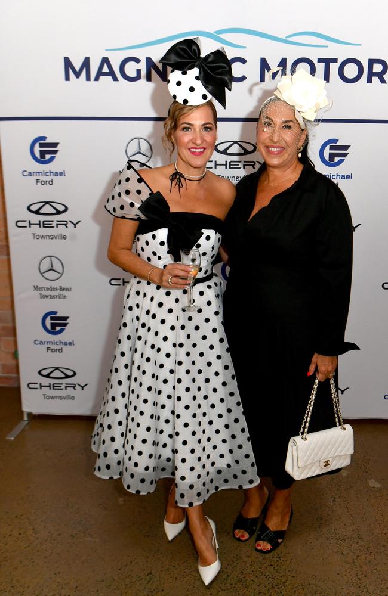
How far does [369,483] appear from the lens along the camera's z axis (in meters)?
2.89

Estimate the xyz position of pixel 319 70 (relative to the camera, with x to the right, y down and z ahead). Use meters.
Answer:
(0.70, -1.27, 2.92)

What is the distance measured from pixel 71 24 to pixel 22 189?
964mm

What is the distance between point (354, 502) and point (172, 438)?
1.14 meters

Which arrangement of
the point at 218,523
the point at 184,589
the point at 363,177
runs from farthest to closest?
the point at 363,177
the point at 218,523
the point at 184,589

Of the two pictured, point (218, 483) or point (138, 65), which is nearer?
point (218, 483)

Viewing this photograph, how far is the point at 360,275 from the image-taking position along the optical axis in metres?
3.24

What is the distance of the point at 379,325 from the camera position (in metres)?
3.30

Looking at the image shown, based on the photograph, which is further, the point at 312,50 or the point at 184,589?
the point at 312,50

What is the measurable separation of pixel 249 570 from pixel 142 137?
7.62 ft

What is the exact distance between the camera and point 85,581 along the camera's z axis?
87.4 inches

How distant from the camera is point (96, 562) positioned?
2.32 metres

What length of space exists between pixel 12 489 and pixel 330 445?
1724mm

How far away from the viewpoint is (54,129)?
10.0 ft

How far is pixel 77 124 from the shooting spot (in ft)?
9.96

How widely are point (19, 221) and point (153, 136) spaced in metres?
0.97

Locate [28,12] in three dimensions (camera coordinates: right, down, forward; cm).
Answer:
(-91, -157, 288)

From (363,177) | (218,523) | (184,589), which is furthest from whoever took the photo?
(363,177)

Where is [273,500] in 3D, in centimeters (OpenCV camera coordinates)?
(38, 96, 250)

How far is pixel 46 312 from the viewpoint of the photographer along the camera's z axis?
337 cm

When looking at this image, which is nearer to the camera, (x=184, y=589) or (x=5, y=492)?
(x=184, y=589)

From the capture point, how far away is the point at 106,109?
3012 millimetres

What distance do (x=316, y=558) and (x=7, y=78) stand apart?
2.97 m
